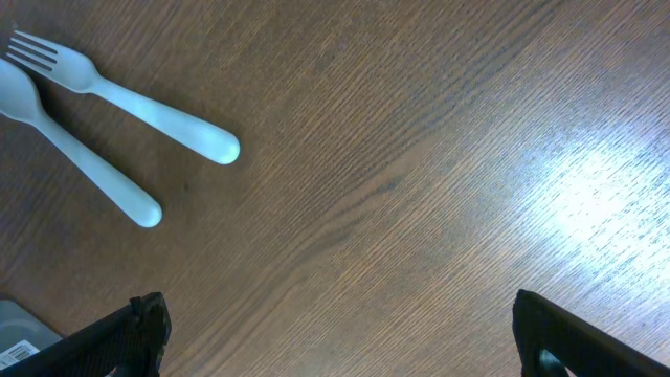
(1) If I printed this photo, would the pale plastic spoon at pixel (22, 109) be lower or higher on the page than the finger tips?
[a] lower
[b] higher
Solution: b
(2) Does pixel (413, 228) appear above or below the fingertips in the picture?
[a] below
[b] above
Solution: b
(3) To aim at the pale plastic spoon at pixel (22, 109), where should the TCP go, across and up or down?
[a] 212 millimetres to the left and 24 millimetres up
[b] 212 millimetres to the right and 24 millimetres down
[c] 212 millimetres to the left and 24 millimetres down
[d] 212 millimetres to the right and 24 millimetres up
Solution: a
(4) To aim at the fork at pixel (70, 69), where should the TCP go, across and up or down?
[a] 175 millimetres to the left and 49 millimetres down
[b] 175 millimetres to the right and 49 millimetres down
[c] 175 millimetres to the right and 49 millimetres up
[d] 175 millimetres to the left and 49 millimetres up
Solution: d
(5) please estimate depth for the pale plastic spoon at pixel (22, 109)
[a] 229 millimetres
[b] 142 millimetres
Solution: a
